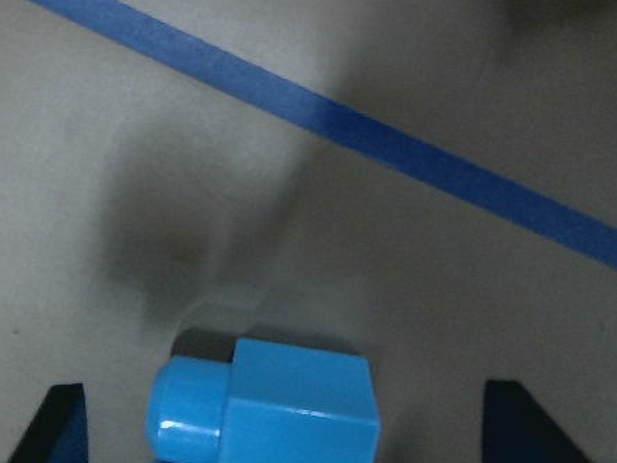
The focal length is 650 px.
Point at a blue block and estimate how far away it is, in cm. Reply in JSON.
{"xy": [284, 417], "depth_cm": 14.1}
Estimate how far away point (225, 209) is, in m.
0.167
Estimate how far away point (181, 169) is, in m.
0.165
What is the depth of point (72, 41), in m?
0.160
